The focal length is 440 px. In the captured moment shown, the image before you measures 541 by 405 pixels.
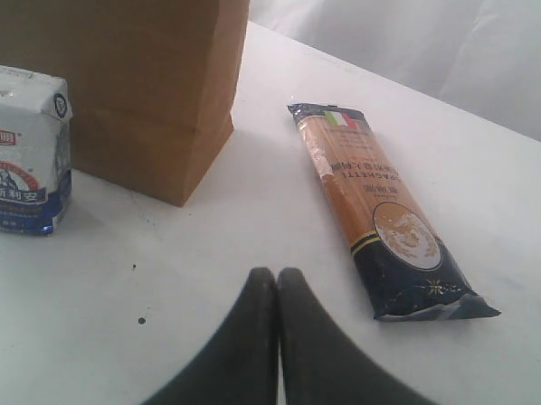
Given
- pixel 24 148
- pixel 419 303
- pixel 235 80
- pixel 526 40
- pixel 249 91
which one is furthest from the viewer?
pixel 526 40

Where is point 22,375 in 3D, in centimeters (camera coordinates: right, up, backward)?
(-13.0, -9.0, -23.8)

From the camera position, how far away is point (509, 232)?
454 millimetres

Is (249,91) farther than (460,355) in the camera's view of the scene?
Yes

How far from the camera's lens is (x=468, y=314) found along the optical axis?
33.9cm

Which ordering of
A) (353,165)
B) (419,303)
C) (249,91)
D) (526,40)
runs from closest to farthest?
(419,303) → (353,165) → (249,91) → (526,40)

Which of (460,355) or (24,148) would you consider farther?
(460,355)

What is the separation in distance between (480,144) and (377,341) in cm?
39.2

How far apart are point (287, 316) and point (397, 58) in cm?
74.8

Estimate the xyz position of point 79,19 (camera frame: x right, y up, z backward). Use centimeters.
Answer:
(-11.6, 11.1, -26.8)

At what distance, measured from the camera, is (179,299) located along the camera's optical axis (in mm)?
296

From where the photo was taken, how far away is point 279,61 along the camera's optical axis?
646 mm

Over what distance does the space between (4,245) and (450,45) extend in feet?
2.24

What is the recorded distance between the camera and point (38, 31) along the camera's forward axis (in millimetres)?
278

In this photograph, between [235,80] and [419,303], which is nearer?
[419,303]

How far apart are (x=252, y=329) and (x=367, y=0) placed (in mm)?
753

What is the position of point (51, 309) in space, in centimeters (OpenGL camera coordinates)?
(-13.0, -6.4, -26.9)

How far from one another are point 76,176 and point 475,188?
0.41m

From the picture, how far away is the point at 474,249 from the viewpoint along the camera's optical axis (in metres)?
0.42

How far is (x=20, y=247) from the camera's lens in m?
0.30

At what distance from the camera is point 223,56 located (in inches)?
12.24

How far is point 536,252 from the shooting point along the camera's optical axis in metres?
0.44

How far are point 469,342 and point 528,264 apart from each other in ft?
0.45
